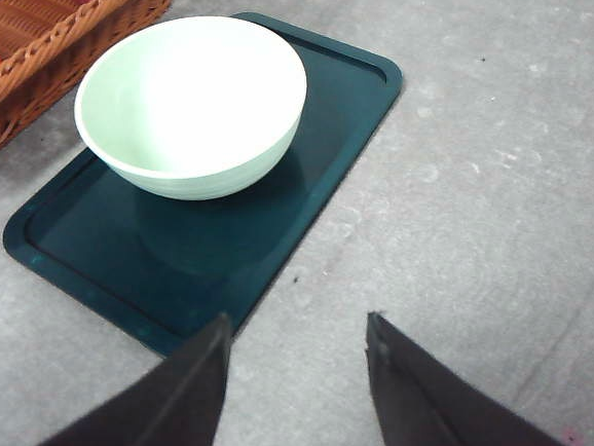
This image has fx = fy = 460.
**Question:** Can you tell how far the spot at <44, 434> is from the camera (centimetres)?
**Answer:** Approximately 23.3 cm.

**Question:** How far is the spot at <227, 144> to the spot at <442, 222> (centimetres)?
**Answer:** Approximately 15.1 cm.

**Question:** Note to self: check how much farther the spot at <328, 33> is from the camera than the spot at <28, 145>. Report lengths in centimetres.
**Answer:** Approximately 5.9 cm.

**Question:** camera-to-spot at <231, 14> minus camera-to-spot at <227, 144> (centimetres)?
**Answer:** Approximately 9.0 cm.

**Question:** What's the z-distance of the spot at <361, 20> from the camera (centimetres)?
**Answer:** Approximately 39.8 cm.

